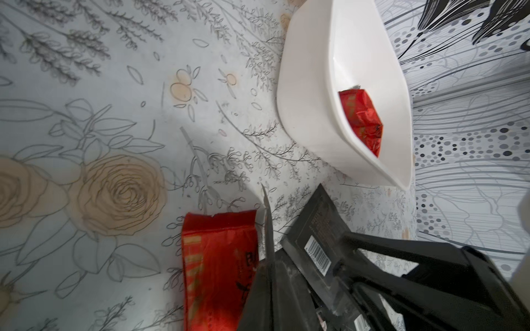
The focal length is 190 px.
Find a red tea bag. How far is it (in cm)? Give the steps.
Position in the image: (362, 120)
Edge pixels: (349, 89), (379, 153)
Size in the image = sqrt((379 - 349)^2 + (153 - 89)^2) = 71 px
Physical size: about 7.4 cm
Distance from the camera = focal length * physical size / size in the image = 190 * 7.4 / 71 = 19.8 cm
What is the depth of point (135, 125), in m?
0.101
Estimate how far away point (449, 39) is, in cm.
49.4
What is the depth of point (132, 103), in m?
0.101
